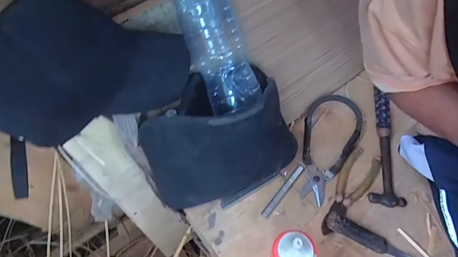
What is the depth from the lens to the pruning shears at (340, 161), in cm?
50.5
